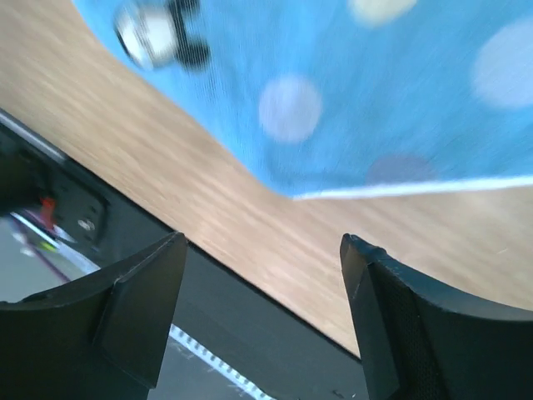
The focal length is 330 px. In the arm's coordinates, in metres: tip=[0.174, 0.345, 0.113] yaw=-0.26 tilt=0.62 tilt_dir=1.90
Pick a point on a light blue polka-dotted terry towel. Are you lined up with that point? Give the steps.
Light blue polka-dotted terry towel: at (356, 97)
Where the gripper would land if lowered vertically: (317, 176)
Error right in the image ~ 0.023 m
Error up in the image ~ 0.057 m
Image right, in the arm's axes = (cos(yaw), sin(yaw)) = (cos(-0.26), sin(-0.26)) = (0.966, -0.257)
Image up, in the arm's axes = (-sin(yaw), cos(yaw)) = (0.257, 0.966)
Move = error right * image right + error up * image up = 0.023 * (0.966, -0.257) + 0.057 * (0.257, 0.966) = (0.037, 0.049) m
Target = tip + move = (0.174, 0.345) + (0.037, 0.049) = (0.211, 0.394) m
Distance to move = sqrt(0.037**2 + 0.049**2) = 0.061 m
Lined up (within 0.02 m)? 0.061 >= 0.02, so no
